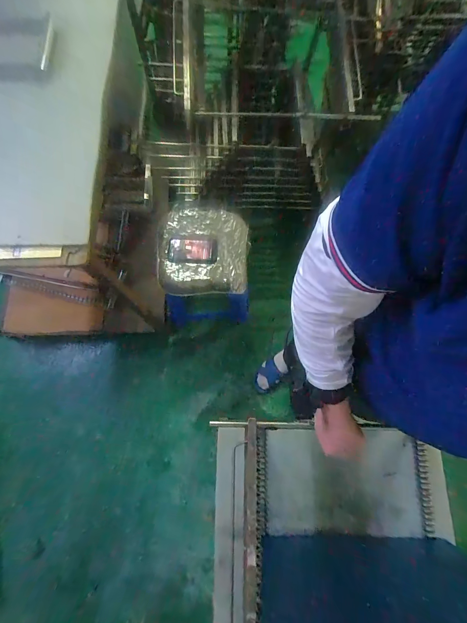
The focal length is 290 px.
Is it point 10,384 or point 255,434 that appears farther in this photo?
point 10,384

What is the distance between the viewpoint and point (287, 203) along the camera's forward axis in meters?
1.292

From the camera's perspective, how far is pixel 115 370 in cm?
121.7

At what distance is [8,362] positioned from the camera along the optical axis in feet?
3.793

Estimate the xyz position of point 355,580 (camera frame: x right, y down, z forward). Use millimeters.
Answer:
(237, 522, 554)

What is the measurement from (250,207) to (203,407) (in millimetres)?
917

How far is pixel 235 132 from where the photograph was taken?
0.954m

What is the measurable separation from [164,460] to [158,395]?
10.44 inches

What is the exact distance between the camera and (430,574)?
57.7cm

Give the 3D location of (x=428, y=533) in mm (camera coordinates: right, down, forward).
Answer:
(455, 518, 669)

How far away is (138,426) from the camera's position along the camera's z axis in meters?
1.177

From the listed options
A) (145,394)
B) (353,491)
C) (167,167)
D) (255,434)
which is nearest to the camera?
(255,434)

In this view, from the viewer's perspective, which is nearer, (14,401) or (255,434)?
(255,434)

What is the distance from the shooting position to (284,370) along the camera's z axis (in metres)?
1.262

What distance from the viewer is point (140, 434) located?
3.853 feet

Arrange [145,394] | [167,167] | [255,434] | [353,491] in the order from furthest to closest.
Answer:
1. [145,394]
2. [167,167]
3. [353,491]
4. [255,434]

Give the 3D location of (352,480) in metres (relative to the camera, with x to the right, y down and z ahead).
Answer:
(0.318, 0.450, 0.762)

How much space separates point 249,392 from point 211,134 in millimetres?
1004

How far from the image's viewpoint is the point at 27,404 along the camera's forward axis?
3.726ft

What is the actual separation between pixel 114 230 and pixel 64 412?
77.9cm

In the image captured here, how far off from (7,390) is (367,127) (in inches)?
63.77

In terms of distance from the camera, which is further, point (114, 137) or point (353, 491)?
point (114, 137)

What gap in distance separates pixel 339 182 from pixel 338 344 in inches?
39.88
